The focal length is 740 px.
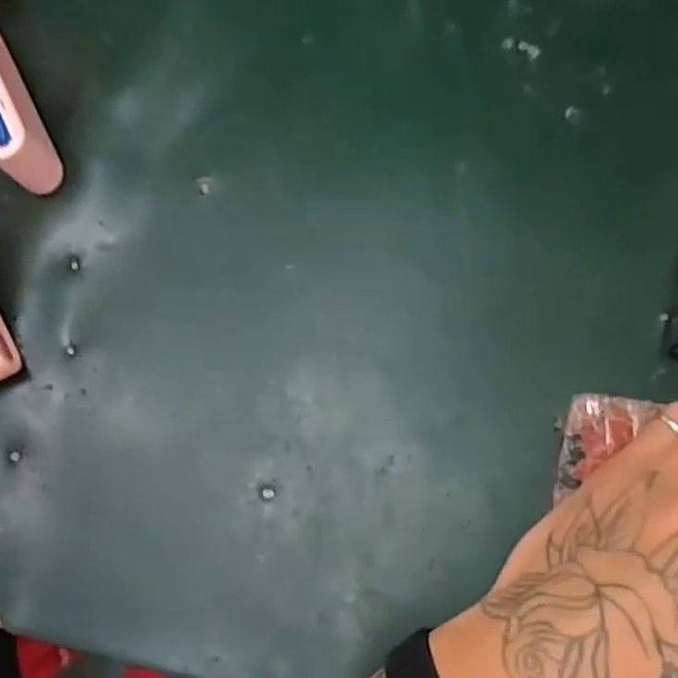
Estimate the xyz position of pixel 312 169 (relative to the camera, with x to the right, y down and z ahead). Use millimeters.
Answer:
(-13, -84, 400)

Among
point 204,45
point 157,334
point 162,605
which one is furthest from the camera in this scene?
point 204,45

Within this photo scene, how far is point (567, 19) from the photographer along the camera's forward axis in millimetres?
397

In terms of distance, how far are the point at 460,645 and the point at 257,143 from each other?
0.271 m

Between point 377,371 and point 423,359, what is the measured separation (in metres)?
0.023

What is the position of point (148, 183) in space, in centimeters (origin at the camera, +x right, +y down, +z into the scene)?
(-9.8, -7.8, 40.7)

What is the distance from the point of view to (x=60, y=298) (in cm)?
39.2

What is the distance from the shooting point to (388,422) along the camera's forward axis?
0.357 metres

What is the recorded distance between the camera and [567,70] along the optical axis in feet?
1.288

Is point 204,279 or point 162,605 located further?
point 204,279

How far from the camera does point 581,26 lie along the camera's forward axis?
1.296 ft

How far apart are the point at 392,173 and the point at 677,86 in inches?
5.61

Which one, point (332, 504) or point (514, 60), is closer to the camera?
point (332, 504)

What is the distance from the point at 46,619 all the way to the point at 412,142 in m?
0.297

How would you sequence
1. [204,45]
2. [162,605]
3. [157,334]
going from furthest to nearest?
1. [204,45]
2. [157,334]
3. [162,605]

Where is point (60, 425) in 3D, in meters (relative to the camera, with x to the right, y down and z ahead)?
(-0.138, 0.045, 0.373)

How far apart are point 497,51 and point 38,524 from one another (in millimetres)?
329

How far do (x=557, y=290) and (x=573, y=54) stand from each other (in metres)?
0.122

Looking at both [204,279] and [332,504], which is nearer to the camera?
[332,504]

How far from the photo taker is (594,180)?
0.374 metres

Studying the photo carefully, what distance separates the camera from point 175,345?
1.256 ft

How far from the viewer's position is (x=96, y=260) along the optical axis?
398 mm

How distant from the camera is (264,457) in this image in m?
0.362
